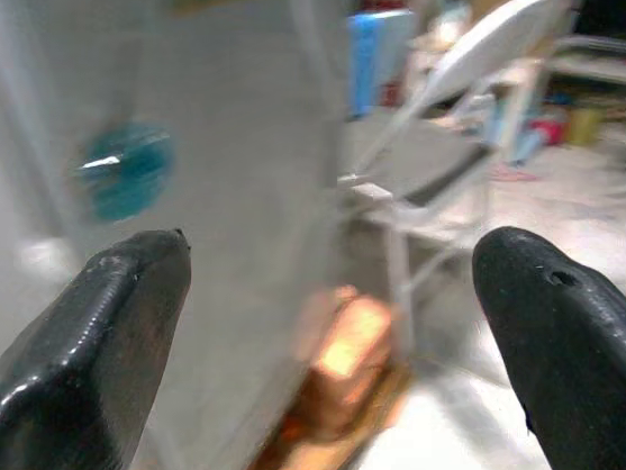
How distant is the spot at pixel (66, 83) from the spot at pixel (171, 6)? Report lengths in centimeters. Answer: They're about 8.9 centimeters apart.
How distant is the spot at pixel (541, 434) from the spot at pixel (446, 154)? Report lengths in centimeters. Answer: They're about 97.3 centimeters apart.
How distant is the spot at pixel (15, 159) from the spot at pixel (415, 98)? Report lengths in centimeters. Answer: They're about 61.2 centimeters apart.
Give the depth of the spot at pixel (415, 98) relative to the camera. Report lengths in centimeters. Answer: The spot at pixel (415, 98) sits about 73.7 centimeters away.
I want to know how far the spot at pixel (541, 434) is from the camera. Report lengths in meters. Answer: Roughly 0.078 meters from the viewpoint.
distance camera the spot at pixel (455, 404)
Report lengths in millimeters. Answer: About 932 millimeters from the camera.
